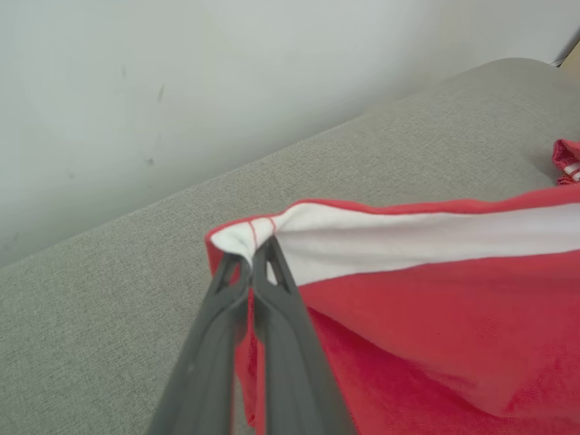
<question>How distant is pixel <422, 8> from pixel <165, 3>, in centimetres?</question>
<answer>34.3cm</answer>
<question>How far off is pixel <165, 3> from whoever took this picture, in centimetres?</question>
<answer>26.8cm</answer>
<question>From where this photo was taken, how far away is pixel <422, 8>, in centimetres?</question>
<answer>45.4cm</answer>
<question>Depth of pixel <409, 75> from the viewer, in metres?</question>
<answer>0.550m</answer>
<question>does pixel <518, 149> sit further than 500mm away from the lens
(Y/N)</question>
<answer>N</answer>
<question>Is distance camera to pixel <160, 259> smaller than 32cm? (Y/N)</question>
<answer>Y</answer>
